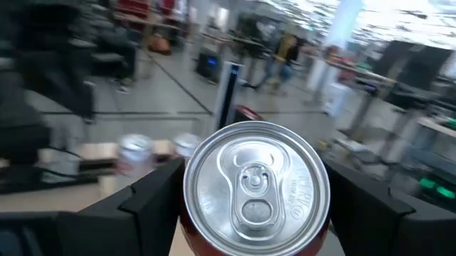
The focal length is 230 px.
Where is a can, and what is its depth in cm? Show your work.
Position in the image: (257, 196)
Edges: (183, 188), (329, 188)
Span in pixels = 329 - 183 = 146 px
Physical span ≈ 5.2 cm
Distance from the camera = focal length × physical span / span in pixels = 230 × 5.2 / 146 = 8.2 cm
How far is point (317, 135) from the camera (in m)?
3.44
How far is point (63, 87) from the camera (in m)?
0.27
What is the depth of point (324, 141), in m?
3.28
